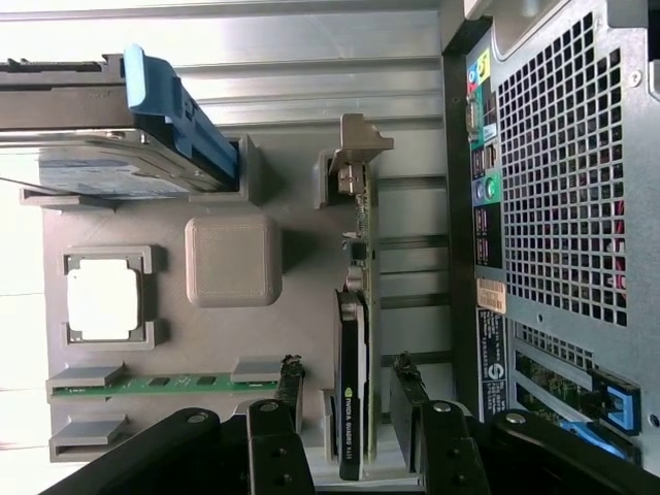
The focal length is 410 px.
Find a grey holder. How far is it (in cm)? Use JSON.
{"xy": [231, 263], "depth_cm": 12.6}
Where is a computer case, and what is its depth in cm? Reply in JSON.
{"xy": [558, 206], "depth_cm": 16.9}
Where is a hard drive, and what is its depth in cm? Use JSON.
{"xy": [93, 154], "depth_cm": 13.5}
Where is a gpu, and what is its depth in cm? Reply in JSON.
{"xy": [353, 344], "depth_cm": 19.3}
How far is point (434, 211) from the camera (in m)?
0.27
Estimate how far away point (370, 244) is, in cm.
18.9
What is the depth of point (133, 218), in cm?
26.1
